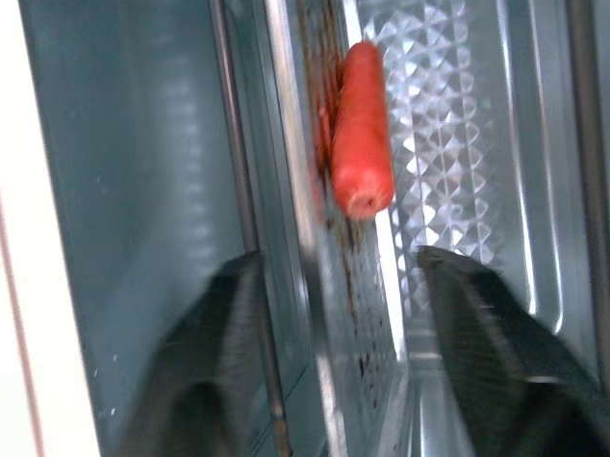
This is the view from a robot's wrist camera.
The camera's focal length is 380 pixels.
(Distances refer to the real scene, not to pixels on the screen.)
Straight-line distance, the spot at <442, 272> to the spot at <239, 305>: 5 cm.
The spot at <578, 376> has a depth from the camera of 6 cm.
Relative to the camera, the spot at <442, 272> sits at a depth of 9 cm.
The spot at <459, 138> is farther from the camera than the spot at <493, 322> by 21 cm.
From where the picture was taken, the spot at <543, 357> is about 6 cm away.
